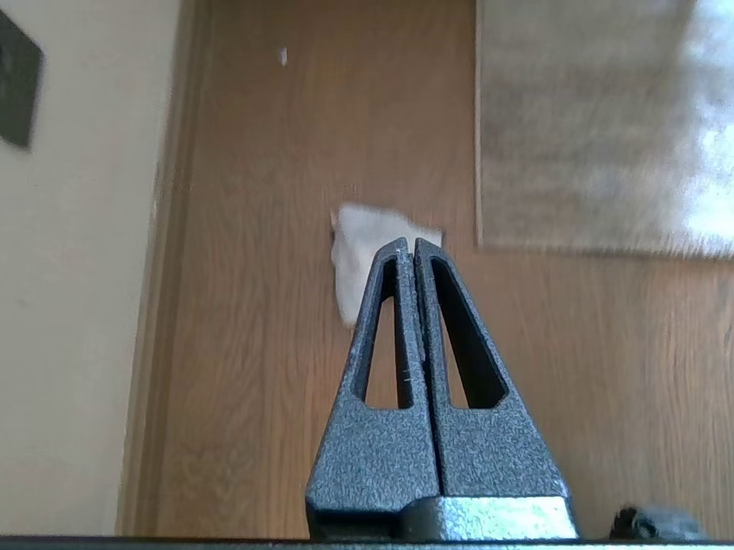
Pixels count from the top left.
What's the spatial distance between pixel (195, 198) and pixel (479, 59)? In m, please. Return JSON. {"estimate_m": 0.454}
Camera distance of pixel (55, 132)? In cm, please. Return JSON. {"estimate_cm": 40.7}
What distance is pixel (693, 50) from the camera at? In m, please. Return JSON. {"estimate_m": 0.736}
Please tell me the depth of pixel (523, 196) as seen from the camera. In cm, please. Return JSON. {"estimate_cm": 69.1}
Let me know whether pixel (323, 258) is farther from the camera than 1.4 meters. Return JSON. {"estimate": false}
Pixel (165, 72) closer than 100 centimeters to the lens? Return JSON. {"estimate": true}
